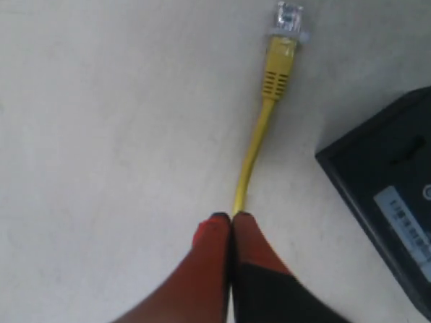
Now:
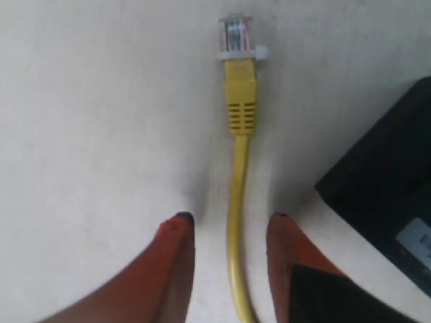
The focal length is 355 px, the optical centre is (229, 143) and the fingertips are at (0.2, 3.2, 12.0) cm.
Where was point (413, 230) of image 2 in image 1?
[386, 195]
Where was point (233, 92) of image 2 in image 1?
[273, 62]
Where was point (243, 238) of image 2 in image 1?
[249, 187]
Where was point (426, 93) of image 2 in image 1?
[417, 96]
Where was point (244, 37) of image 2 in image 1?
[295, 21]
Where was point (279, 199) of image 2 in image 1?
[284, 160]
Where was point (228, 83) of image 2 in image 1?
[271, 54]
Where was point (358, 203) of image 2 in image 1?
[351, 166]
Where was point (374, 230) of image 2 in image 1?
[359, 189]
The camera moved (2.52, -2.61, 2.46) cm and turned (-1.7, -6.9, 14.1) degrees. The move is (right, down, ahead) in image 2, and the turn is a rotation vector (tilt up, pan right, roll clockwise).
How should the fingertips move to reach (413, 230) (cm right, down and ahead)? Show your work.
Same point in image 1: (386, 195)
Lens distortion: small
With the camera's turn undone = (386, 195) rotated by (1.7, 6.9, -14.1) degrees = (447, 140)
Shift in y = 140 − 230 = -90 px
Pixels from centre = 140 − 143 = -3 px
Depth = (focal length × move down − pixels from centre × move ahead) ÷ shift = (355 × (-2.61) − (-3) × 2.46) ÷ (-90) = (-926.55 − (-7.38)) ÷ (-90) = -919.17 ÷ (-90) = 10.2 cm
Right of the camera = (x − centre x) × depth ÷ focal length = (413 − 229) × 10.2 ÷ 355 = 5.3 cm
Down from the camera = (y − centre y) × depth ÷ focal length = (230 − 143) × 10.2 ÷ 355 = 2.5 cm
From the fingertips = (right, down, depth) − fingertips = (5.3, 2.5, 10.2) − (0.2, 3.2, 12.0) = (5.1, -0.7, -1.8) cm
Would closing now pinch that exact spot? no
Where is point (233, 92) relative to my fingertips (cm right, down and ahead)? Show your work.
Same point in image 1: (273, 62)
Lens distortion: small
With the camera's turn undone = (273, 62) rotated by (1.7, 6.9, -14.1) degrees = (294, 35)
Shift in x = 294 − 233 = 61 px
Pixels from centre = 294 − 229 = 65 px
Depth = (focal length × move right − pixels from centre × move ahead) ÷ shift = (355 × 2.52 − 65 × 2.46) ÷ 61 = (894.6 − 159.9) ÷ 61 = 734.7 ÷ 61 = 12.0 cm
Right of the camera = (x − centre x) × depth ÷ focal length = (233 − 229) × 12.0 ÷ 355 = 0.1 cm
Down from the camera = (y − centre y) × depth ÷ focal length = (92 − 143) × 12.0 ÷ 355 = -1.7 cm
From the fingertips = (right, down, depth) − fingertips = (0.1, -1.7, 12.0) − (0.2, 3.2, 12.0) = (-0.1, -4.9, 0.0) cm
Would closing now pinch that exact spot? no
